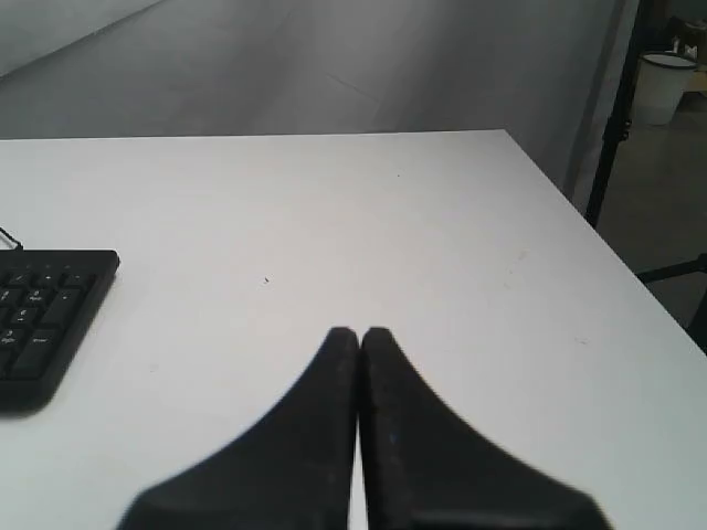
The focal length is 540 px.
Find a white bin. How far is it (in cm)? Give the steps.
Position in the image: (668, 83)
Opposite edges: (657, 125), (670, 53)
Apparent size = sqrt((670 - 657)^2 + (125 - 53)^2) = 73 px
Actual size: about 41.3 cm
Depth = focal length * actual size / apparent size = 540 * 41.3 / 73 = 305.5 cm
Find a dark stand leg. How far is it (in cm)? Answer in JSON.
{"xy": [613, 123], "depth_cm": 92.8}
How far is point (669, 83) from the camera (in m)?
2.95
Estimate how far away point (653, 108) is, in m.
3.02
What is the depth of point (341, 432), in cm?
7.4
